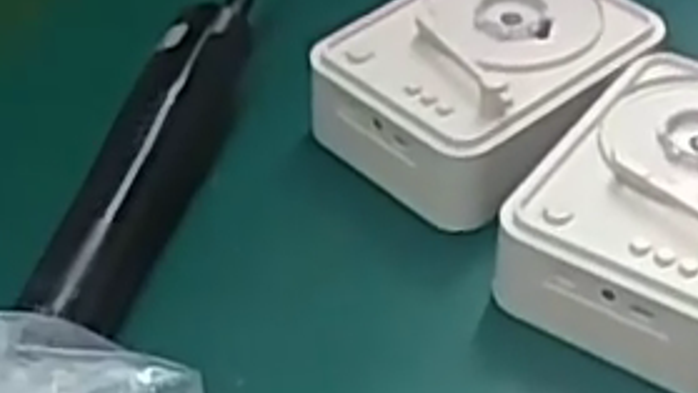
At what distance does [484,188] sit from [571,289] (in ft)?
0.20

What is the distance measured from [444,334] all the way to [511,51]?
0.12 meters

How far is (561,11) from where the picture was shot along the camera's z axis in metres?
0.59

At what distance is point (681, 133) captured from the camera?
538mm

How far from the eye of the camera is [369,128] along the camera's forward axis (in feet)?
1.87

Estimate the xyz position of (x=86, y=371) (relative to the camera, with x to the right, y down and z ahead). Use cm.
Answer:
(-8.9, 5.9, 46.9)

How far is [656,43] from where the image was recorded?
22.80 inches

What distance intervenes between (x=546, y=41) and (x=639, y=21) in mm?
40

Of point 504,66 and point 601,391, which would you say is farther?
point 504,66

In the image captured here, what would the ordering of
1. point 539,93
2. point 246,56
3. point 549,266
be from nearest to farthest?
point 549,266 → point 539,93 → point 246,56

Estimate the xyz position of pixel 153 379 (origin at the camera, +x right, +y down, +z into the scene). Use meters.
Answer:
(-0.066, 0.062, 0.471)

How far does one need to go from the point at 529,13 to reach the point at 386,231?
111mm

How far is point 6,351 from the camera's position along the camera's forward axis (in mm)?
463

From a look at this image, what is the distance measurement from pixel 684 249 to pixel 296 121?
0.19 meters

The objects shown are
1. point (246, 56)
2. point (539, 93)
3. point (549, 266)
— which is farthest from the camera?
point (246, 56)

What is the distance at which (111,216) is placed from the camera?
52.2 cm

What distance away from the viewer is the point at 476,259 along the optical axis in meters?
0.55

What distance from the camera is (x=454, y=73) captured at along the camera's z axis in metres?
0.57

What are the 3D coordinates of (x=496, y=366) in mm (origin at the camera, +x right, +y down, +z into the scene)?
(54, 63, 522)

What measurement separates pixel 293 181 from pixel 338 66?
53 millimetres

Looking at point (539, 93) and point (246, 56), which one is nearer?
point (539, 93)

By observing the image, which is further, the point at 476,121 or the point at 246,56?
the point at 246,56

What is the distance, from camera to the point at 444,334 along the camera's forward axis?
530mm
